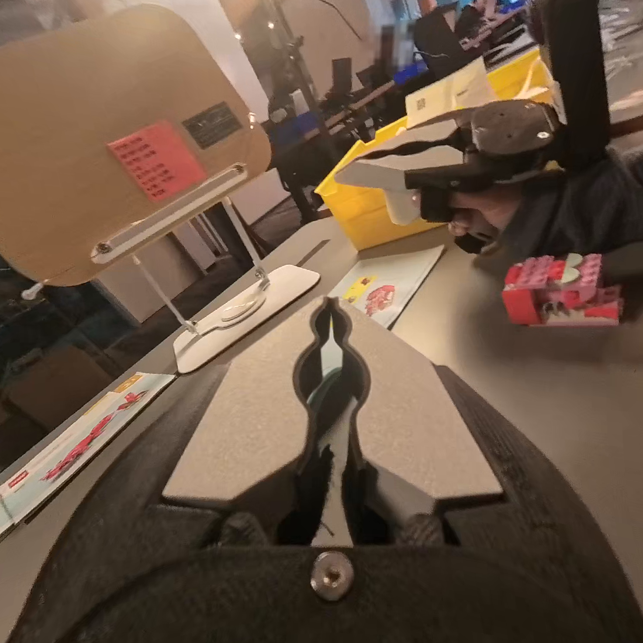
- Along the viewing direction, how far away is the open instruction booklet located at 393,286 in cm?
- The depth is 37.0 centimetres.
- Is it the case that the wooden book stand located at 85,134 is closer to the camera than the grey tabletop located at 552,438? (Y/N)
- N
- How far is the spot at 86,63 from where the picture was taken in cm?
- Looks like 42.8 centimetres.
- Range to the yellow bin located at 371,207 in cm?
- That's 45.0 centimetres.
